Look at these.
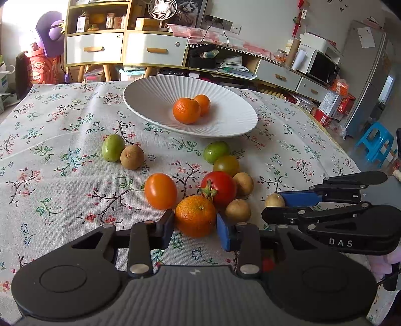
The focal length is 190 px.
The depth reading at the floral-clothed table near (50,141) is nineteen centimetres.
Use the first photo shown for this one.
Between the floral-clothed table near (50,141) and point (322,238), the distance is thirty-two centimetres.
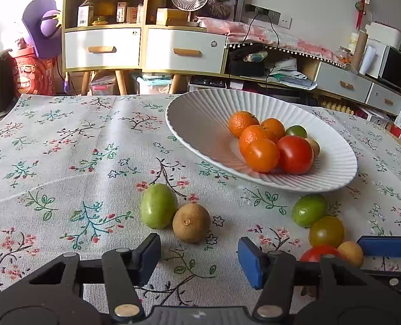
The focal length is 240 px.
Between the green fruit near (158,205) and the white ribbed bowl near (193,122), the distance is twelve centimetres.
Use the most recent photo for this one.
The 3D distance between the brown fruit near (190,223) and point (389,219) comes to twenty-two centimetres.
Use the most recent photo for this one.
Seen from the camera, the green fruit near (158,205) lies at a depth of sixteen centimetres.
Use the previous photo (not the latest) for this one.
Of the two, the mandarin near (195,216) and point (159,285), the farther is the mandarin near (195,216).
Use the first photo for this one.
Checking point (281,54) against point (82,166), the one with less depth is point (82,166).
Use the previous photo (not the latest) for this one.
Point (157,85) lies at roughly thirty centimetres from the camera.
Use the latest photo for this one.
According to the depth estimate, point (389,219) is twenty centimetres from the camera.
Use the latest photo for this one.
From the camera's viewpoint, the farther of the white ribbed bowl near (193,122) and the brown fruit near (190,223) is the white ribbed bowl.
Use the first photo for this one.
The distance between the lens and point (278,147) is thirty centimetres.
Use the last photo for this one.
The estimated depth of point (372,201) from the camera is twenty-three centimetres.
